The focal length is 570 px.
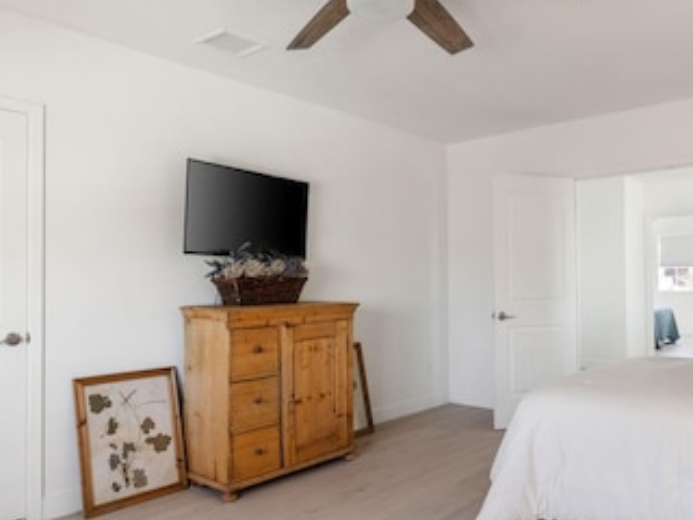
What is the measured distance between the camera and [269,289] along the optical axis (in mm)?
3587

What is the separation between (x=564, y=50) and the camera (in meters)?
3.20

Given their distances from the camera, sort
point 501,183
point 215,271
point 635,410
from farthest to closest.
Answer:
point 501,183 > point 215,271 > point 635,410

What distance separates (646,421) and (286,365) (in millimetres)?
2069

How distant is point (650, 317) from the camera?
6988 mm

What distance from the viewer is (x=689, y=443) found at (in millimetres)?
1890

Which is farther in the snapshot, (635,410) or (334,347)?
(334,347)

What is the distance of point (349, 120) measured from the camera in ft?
15.2

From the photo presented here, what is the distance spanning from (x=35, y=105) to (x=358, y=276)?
2414 mm

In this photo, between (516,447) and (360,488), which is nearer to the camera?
(516,447)

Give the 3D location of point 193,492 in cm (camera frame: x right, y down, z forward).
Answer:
(-83, 132, 333)

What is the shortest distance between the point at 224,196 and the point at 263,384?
3.86ft

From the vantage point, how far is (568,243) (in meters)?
4.56

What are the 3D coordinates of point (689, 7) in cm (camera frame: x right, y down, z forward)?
(168, -122, 262)

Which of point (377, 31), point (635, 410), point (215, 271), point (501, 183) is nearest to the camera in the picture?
point (635, 410)

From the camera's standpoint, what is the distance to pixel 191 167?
11.5ft

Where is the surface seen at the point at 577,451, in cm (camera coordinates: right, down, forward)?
(94, 77, 218)

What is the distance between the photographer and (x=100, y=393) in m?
3.26

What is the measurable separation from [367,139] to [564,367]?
250 centimetres

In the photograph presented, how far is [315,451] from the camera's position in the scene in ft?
11.8

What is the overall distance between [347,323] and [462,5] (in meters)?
2.06

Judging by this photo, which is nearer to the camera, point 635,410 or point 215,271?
point 635,410

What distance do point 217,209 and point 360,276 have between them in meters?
1.44
